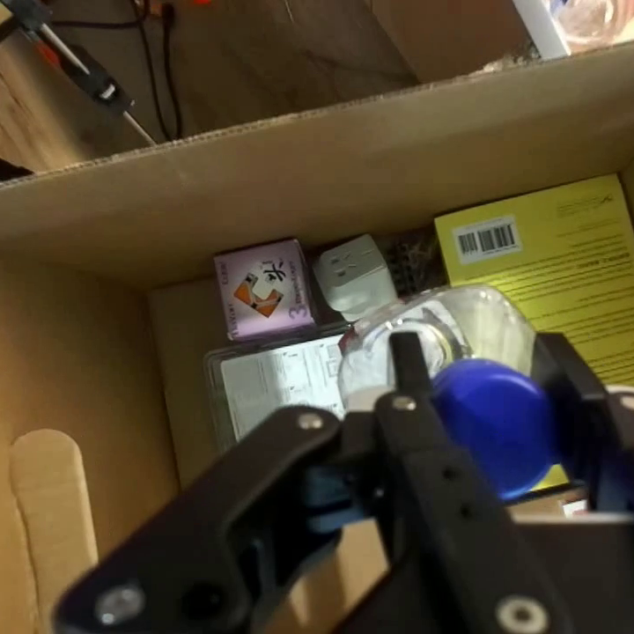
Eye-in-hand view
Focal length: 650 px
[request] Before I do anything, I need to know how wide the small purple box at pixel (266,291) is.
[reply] approx. 61 mm
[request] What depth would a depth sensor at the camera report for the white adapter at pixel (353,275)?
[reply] approx. 464 mm
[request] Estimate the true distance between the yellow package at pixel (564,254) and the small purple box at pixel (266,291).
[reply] approx. 218 mm
